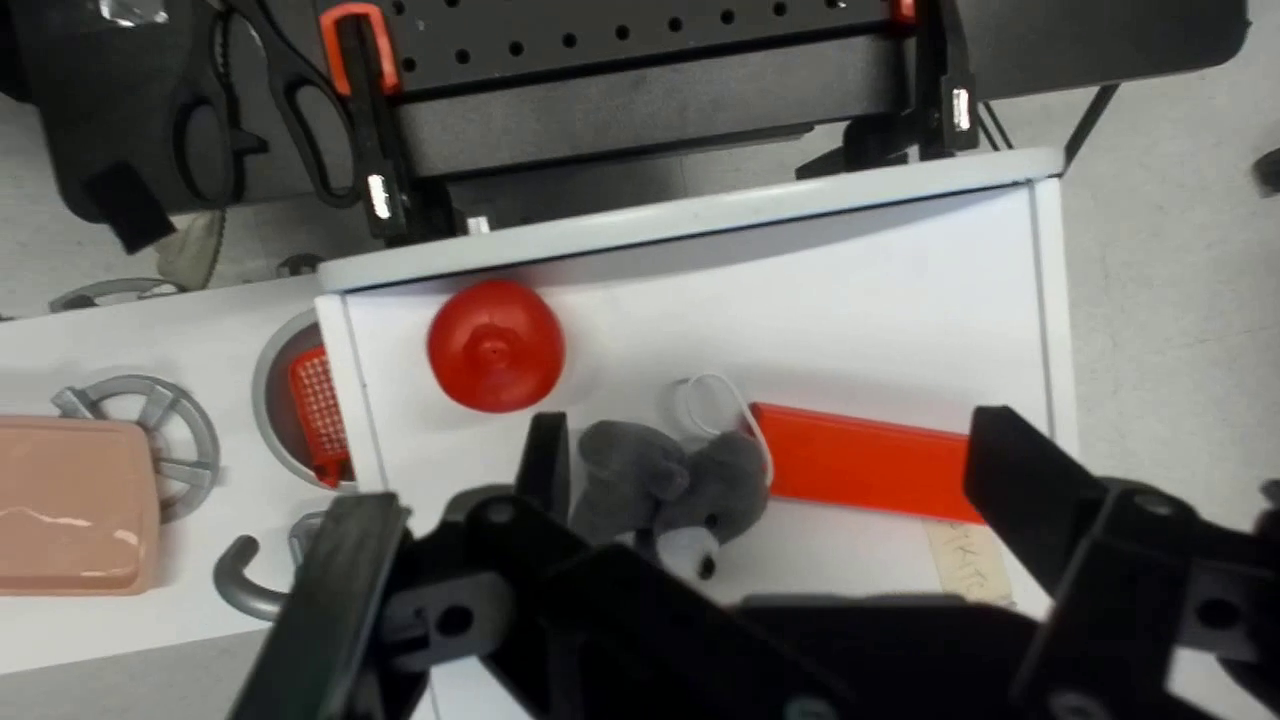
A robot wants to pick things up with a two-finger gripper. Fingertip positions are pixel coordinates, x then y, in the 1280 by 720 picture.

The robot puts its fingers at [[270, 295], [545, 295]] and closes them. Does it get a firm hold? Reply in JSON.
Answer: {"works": false, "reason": "finger_hits_object"}

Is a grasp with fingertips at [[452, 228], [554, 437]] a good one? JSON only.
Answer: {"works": false, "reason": "blocked"}

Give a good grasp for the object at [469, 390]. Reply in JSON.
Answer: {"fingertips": [[395, 344], [613, 336]]}

